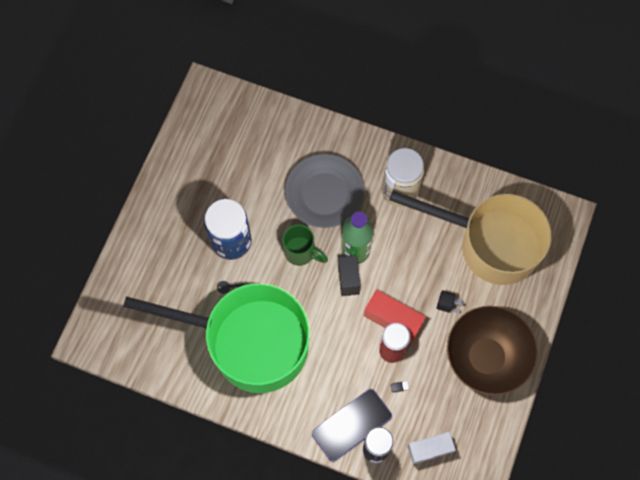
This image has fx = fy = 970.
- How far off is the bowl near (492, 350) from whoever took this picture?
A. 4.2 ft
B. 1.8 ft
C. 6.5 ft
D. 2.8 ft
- C.
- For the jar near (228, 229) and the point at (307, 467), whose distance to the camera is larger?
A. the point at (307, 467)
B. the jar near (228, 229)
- A.
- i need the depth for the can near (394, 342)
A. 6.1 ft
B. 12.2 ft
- A.
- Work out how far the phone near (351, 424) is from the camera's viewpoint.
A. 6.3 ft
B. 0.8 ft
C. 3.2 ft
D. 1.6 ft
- A.
